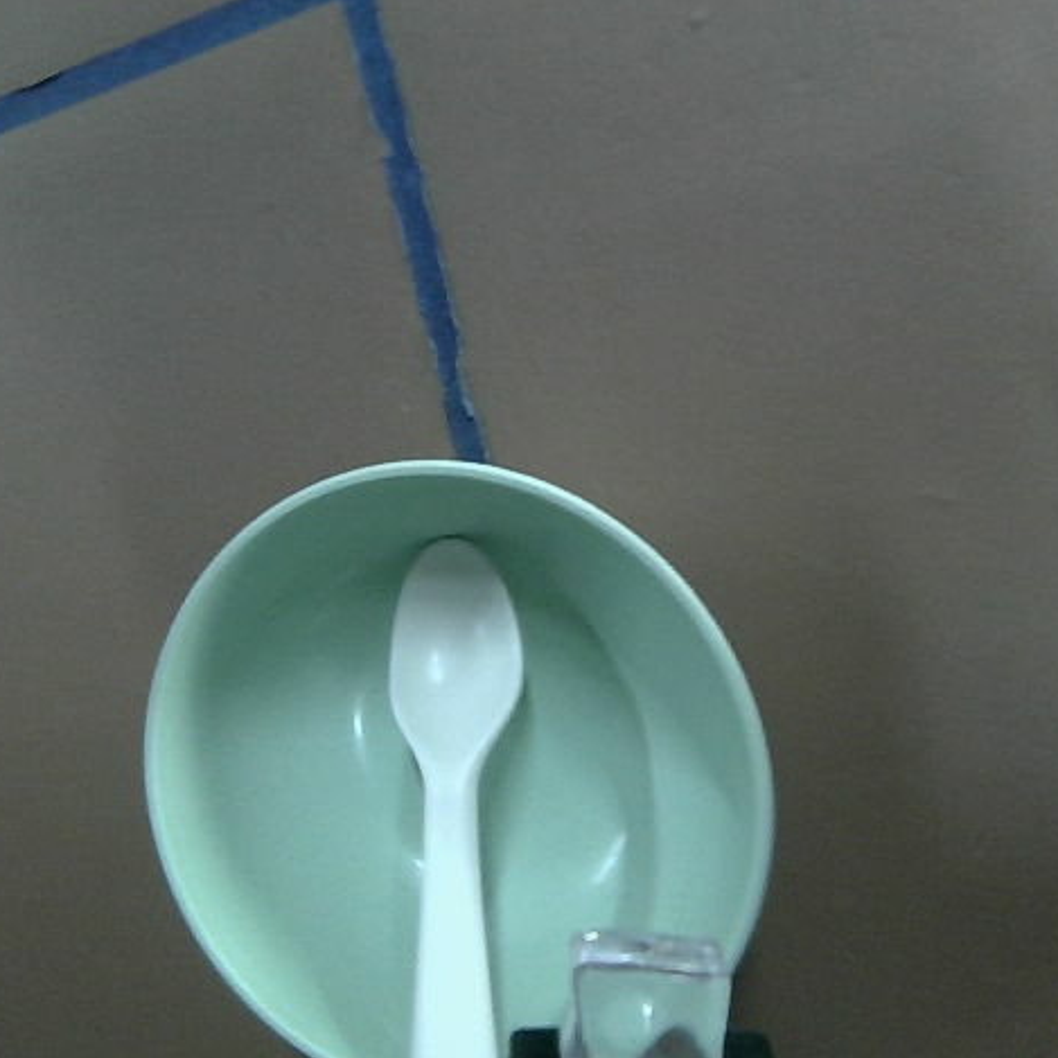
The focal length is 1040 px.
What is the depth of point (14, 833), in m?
0.312
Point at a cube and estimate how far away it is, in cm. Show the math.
Pixel: (650, 986)
Endpoints: (571, 1002), (729, 1002)
Size in pixels = 729 - 571 = 158 px
Actual size ~ 2.2 cm
Depth = focal length * actual size / size in pixels = 1040 * 2.2 / 158 = 14.5 cm
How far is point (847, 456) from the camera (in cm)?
24.7
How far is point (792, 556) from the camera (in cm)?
25.1
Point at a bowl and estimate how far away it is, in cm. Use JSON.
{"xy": [274, 738], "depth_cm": 25.7}
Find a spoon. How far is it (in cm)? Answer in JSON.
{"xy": [454, 673], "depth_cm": 25.0}
